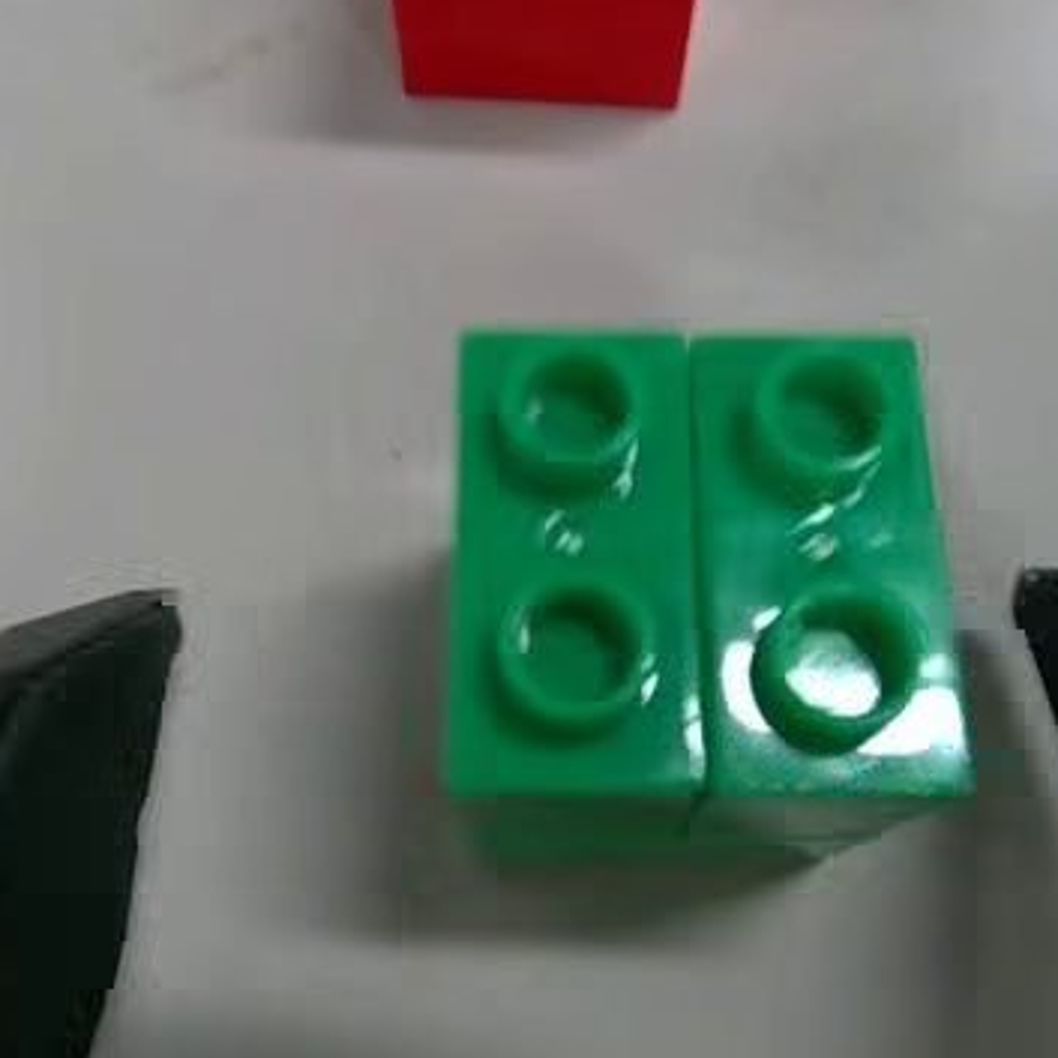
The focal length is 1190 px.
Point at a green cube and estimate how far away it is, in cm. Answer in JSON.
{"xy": [834, 699], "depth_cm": 7.8}
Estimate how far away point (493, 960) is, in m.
0.094
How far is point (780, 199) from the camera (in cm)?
12.3
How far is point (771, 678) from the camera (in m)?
0.076
